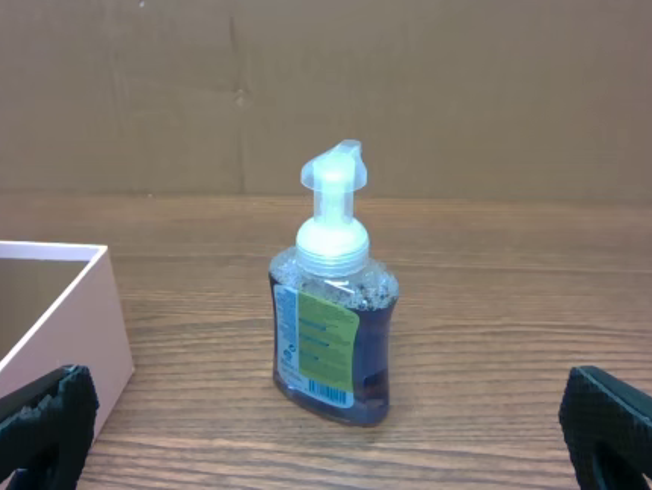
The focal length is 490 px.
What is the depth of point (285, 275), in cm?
29.2
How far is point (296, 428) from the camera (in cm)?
31.0
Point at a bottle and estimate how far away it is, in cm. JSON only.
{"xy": [334, 287], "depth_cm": 27.6}
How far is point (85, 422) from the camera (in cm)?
9.4
